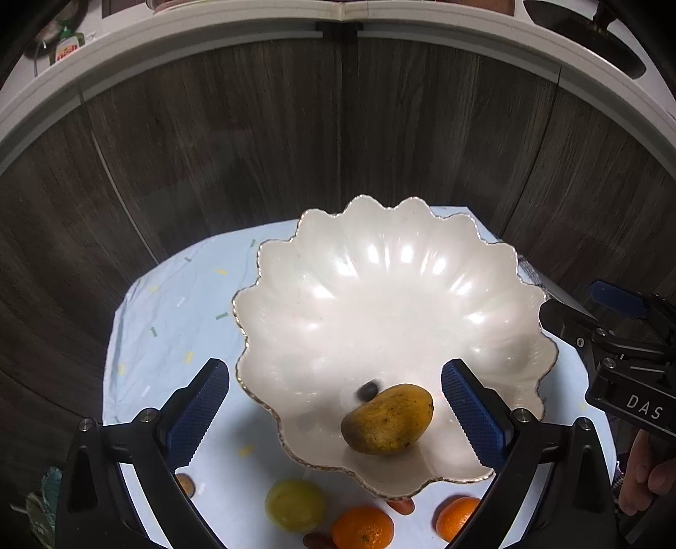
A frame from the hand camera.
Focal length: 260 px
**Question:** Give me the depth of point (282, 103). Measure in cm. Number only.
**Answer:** 35.2

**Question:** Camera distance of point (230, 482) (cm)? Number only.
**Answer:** 16.1

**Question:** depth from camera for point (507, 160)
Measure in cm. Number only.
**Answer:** 29.5

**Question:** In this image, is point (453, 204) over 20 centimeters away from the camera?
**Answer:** yep

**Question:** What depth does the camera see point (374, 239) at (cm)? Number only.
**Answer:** 28.4

